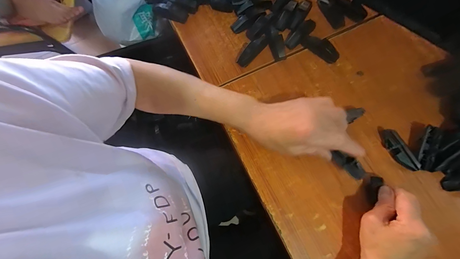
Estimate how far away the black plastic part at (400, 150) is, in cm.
33.9
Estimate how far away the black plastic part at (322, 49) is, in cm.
39.3
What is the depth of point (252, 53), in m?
0.379
